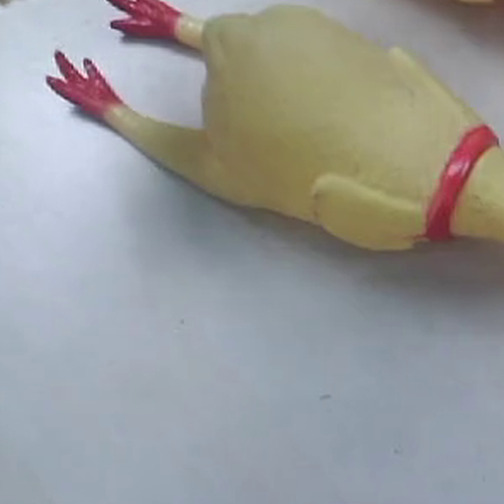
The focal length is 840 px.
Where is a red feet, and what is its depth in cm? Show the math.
Location: (87, 89)
Endpoints: (74, 102), (95, 67)
Apparent size = √((95 − 74)² + (102 − 67)²) = 41 px
True size ≈ 2.2 cm
Depth = focal length × true size / apparent size = 840 × 2.2 / 41 = 45.1 cm
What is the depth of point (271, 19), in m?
0.346
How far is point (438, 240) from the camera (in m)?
0.378
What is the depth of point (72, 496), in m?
0.372
